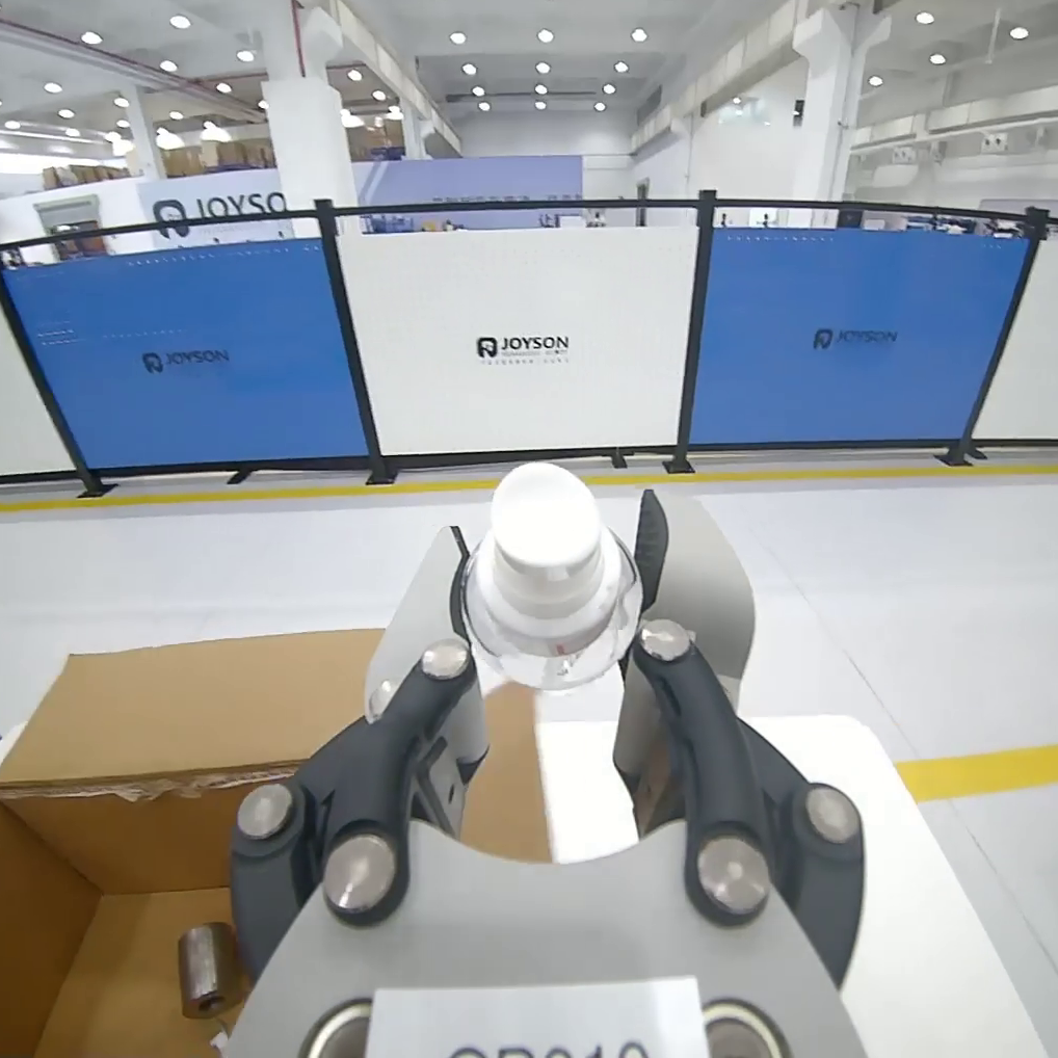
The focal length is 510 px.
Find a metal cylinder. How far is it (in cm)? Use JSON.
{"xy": [203, 967], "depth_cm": 33.3}
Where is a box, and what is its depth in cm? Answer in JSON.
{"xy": [126, 709], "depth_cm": 36.1}
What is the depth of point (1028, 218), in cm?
204.8
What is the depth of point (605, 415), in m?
2.43
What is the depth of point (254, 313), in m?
2.11
